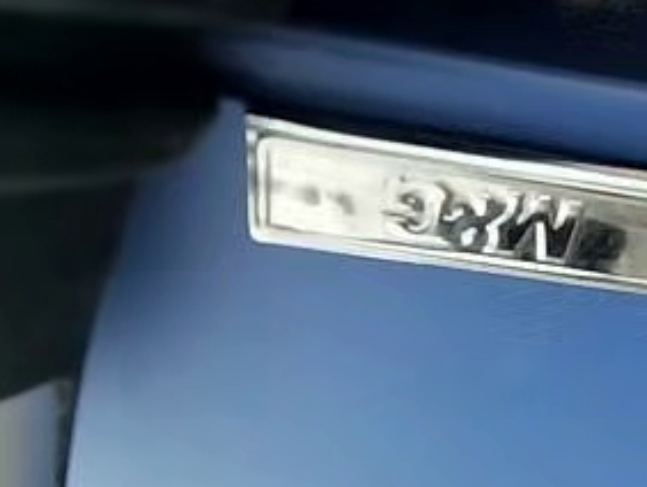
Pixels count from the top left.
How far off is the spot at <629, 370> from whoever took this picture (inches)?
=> It's 3.6 inches away.
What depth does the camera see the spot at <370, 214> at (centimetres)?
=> It's 8.2 centimetres away.
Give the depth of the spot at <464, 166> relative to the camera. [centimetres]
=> The camera is 7.6 centimetres from the spot at <464, 166>.
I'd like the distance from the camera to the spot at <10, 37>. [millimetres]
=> Depth: 59 millimetres.
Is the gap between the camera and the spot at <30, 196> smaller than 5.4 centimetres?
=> nope
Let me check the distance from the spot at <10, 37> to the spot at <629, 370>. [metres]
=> Straight line: 0.079 metres.
